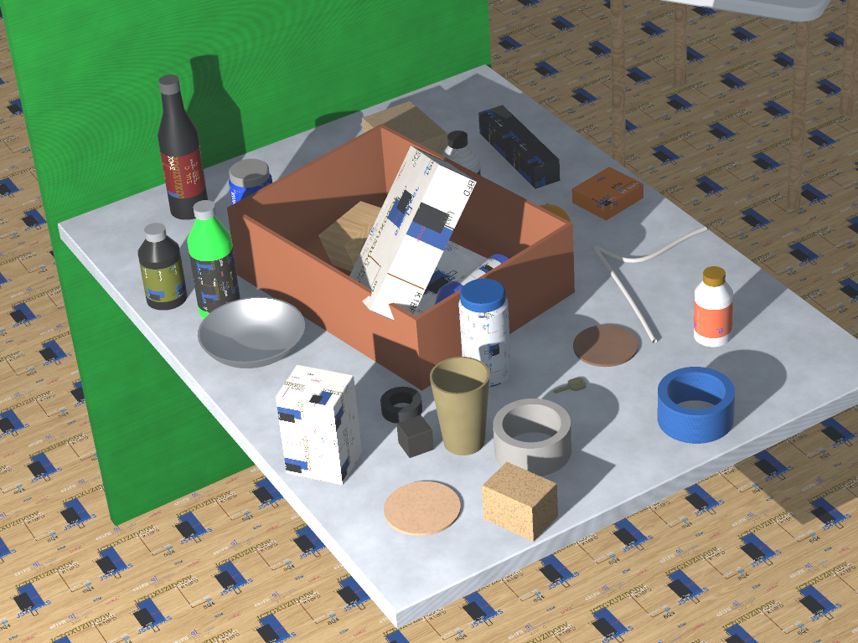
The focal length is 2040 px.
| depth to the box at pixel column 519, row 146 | 10.4 feet |
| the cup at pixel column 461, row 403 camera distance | 8.5 feet |
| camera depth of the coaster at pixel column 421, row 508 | 8.4 feet |
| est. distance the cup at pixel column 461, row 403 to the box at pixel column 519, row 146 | 2.3 feet |
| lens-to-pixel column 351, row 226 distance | 9.7 feet |
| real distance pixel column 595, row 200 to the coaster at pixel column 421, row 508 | 2.3 feet |
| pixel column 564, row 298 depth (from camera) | 9.5 feet |
